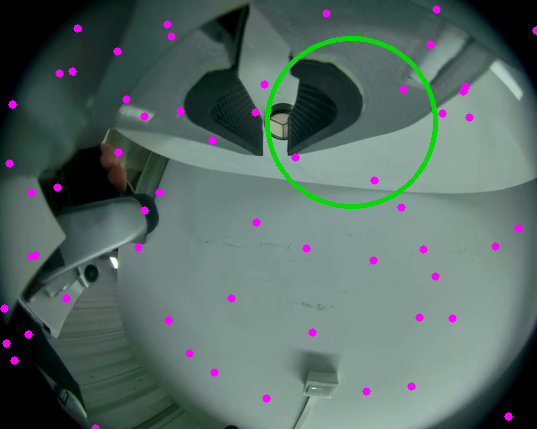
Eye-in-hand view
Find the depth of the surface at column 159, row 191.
approximately 67.0 centimetres

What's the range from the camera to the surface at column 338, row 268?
approximately 26.6 centimetres

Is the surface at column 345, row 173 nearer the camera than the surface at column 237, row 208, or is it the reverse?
the surface at column 345, row 173

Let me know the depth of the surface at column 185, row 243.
approximately 45.9 centimetres

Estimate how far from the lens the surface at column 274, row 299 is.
approximately 30.0 centimetres

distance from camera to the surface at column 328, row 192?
approximately 31.3 centimetres

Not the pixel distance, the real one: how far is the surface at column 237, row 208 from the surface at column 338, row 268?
approximately 33.0 centimetres

